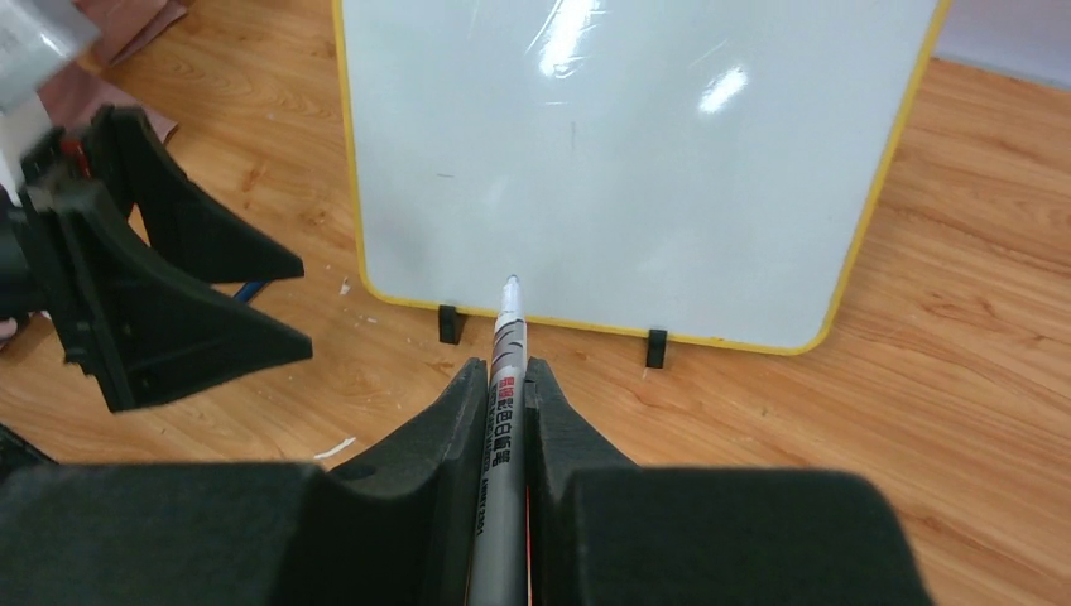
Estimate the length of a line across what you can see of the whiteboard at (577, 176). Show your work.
Real size ≈ 33.8 cm
Edge pixels: (354, 176), (879, 176)
Apparent size = 879 - 354 = 525 px
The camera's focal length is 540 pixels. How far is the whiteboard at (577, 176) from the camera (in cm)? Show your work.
Depth = focal length × real size / apparent size = 540 × 33.8 / 525 = 34.8 cm
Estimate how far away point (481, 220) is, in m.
0.38
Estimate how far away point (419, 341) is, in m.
0.44
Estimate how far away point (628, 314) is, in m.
0.40
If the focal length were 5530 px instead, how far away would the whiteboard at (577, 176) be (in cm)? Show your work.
Depth = focal length × real size / apparent size = 5530 × 33.8 / 525 = 356.0 cm
